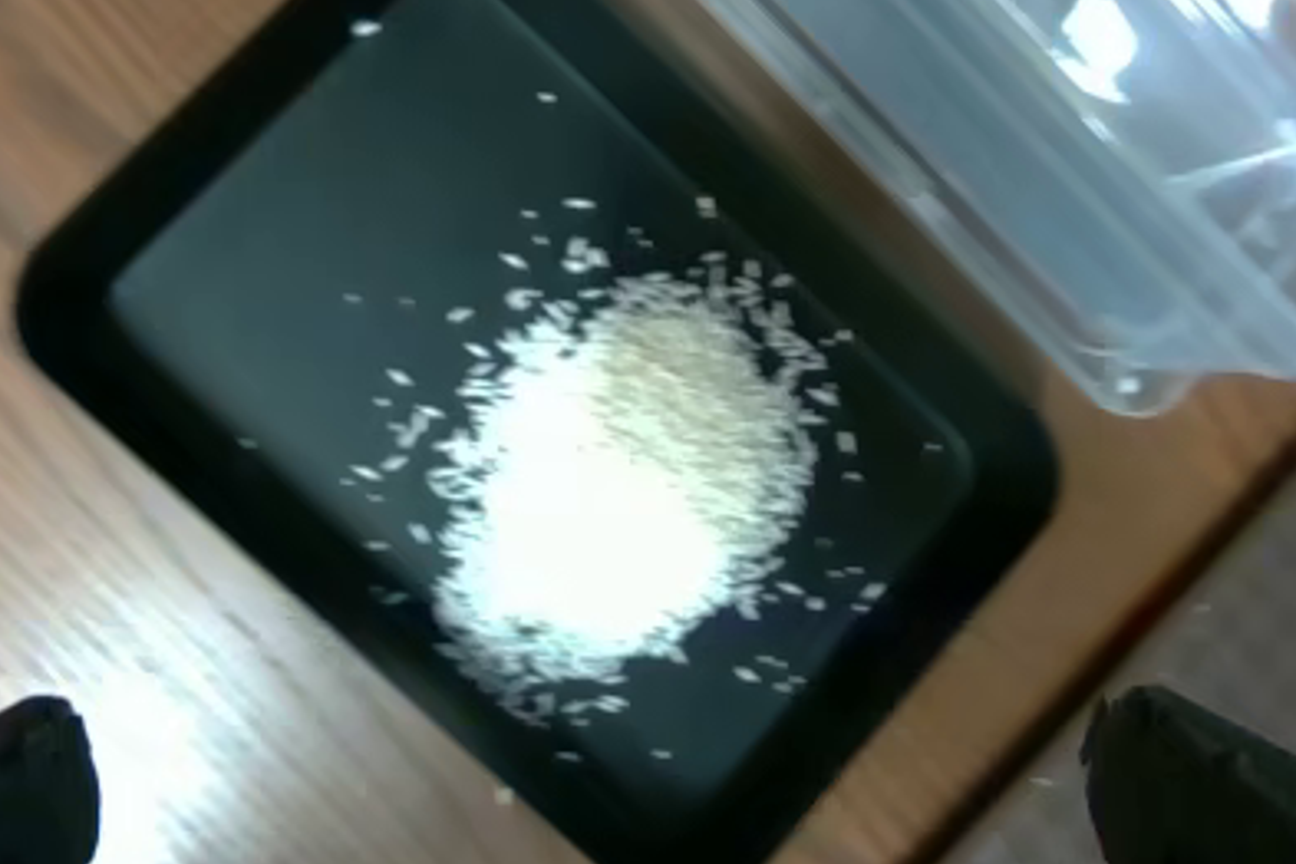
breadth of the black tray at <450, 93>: 205 mm
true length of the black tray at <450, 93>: 293 mm
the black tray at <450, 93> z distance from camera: 348 mm
